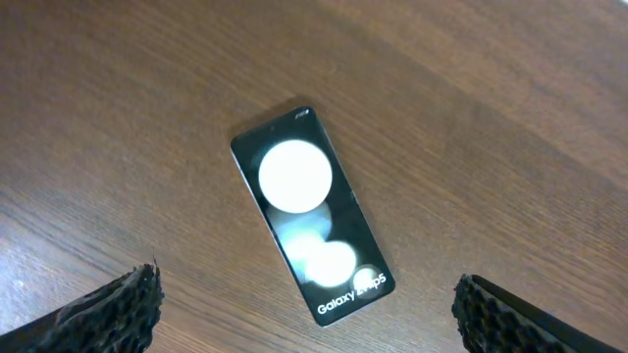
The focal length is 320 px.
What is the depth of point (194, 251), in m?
0.25
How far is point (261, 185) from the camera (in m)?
0.25
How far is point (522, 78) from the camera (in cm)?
27.9
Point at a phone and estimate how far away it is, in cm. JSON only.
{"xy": [285, 155], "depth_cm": 25.0}
